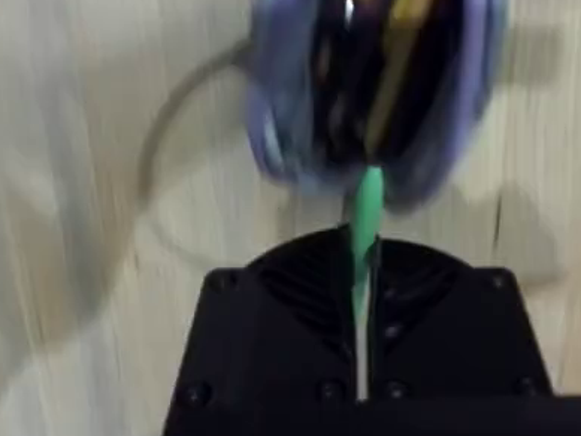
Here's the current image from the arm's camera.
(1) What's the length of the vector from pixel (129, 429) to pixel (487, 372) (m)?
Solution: 0.299
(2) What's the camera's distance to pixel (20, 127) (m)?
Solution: 0.310
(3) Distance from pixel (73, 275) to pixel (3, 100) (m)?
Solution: 0.104
